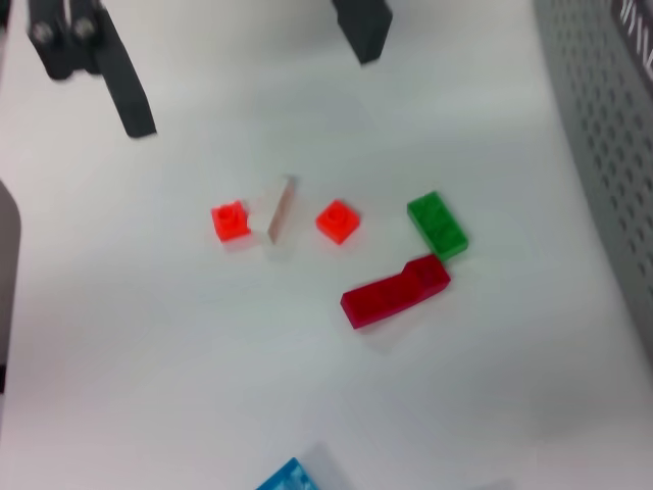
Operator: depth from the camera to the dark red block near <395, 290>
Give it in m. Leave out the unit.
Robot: 0.276
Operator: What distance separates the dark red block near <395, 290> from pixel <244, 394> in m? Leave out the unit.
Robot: 0.081
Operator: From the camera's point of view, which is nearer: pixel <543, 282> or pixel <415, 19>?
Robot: pixel <543, 282>
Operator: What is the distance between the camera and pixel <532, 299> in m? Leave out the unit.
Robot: 0.276
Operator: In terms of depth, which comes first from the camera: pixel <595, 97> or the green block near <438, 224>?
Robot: pixel <595, 97>
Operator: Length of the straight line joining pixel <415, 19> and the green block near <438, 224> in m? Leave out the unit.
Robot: 0.143
